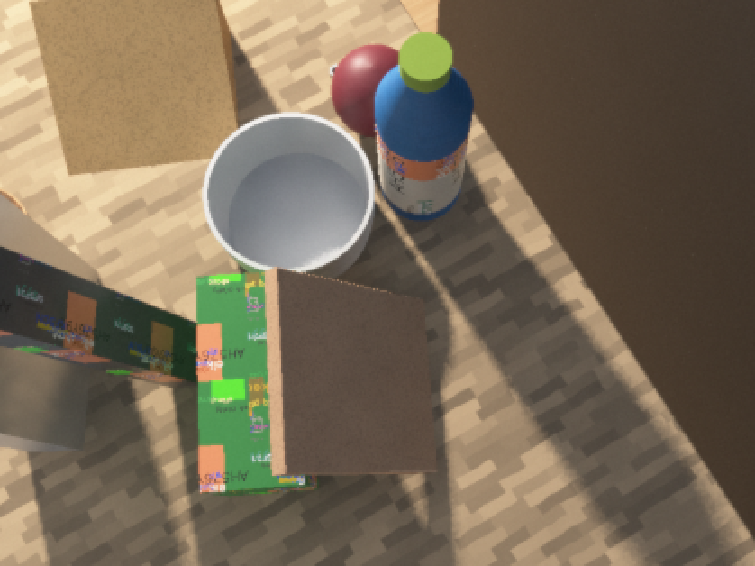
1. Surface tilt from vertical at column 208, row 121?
About 62°
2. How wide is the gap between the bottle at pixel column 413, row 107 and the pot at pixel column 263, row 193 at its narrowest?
About 0.7 cm
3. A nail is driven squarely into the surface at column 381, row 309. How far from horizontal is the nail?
About 42°
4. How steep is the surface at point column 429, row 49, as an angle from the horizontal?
About 0°
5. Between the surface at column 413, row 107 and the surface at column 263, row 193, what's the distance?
About 18.3 cm
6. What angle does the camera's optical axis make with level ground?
About 73°
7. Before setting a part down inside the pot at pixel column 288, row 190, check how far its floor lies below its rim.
About 5.0 cm
